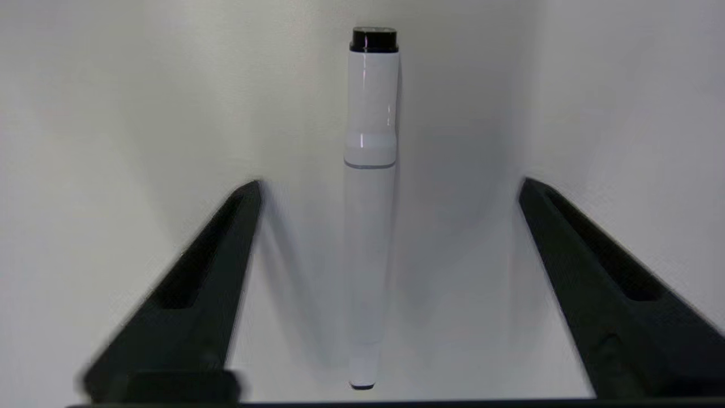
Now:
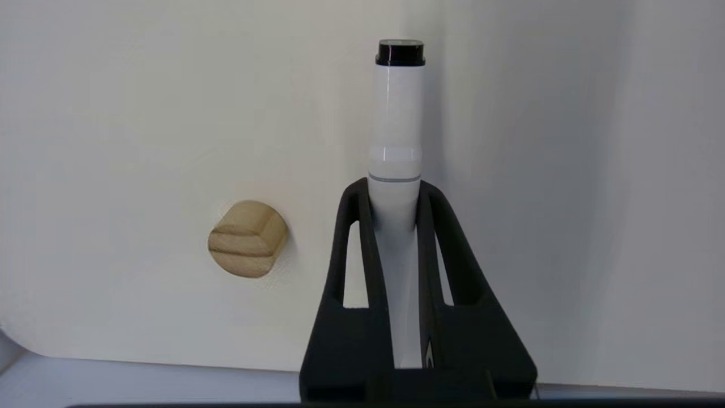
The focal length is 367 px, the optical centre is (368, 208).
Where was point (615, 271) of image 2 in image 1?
out of view
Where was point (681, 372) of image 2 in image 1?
out of view
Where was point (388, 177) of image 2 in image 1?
moved
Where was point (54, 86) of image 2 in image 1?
out of view
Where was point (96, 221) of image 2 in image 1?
out of view
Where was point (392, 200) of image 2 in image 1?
moved
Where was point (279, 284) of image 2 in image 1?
out of view
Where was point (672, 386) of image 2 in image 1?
out of view
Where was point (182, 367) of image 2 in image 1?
out of view
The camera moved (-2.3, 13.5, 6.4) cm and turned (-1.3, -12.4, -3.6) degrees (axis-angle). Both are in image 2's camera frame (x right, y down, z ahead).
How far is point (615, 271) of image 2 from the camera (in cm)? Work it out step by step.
Same point in image 1: out of view, so can't triangulate
Estimated depth ≈ 16.8 cm
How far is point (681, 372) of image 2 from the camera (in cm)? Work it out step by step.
Same point in image 1: out of view, so can't triangulate
Estimated depth ≈ 19.4 cm
